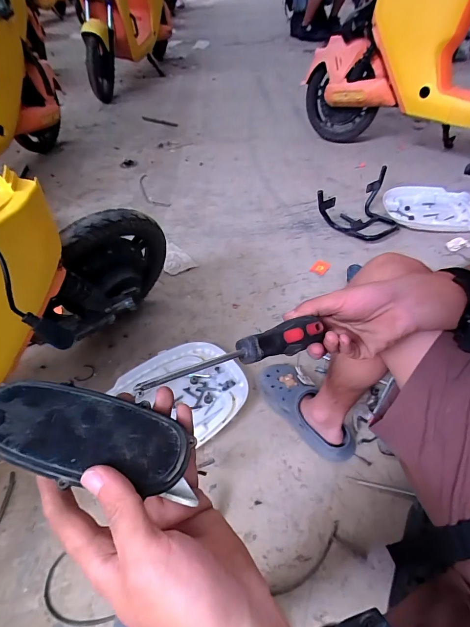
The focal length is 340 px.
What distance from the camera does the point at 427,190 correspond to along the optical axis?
144.6 centimetres

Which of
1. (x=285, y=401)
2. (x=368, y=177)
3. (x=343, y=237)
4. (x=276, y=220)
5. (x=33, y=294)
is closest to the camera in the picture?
(x=33, y=294)

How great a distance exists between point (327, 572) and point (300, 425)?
0.265 metres

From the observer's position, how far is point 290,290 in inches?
42.70

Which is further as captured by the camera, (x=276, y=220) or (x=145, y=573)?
(x=276, y=220)

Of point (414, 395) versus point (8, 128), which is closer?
point (414, 395)

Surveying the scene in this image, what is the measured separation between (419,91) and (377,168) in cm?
32.7

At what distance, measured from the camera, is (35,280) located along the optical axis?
558 millimetres

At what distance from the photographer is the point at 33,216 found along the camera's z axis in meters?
0.486

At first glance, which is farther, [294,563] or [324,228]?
[324,228]

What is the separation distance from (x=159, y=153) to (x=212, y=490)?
5.773ft

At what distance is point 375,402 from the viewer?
2.532 feet

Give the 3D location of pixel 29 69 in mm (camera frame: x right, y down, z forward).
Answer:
(-887, -1046, 1560)

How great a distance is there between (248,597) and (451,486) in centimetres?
31.9

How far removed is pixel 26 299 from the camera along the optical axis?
0.565 meters

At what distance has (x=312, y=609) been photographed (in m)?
0.537

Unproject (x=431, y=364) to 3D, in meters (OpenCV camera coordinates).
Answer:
(0.234, 0.062, 0.392)

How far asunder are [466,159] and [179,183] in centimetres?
138.9

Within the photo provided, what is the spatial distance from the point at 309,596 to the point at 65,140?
232.0 centimetres

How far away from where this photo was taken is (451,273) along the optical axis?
1.182 ft

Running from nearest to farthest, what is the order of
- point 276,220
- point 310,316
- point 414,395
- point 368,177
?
point 310,316 → point 414,395 → point 276,220 → point 368,177

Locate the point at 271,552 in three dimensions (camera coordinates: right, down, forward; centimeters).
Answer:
(6.7, 44.2, 59.4)

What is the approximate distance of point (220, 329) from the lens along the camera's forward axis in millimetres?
985
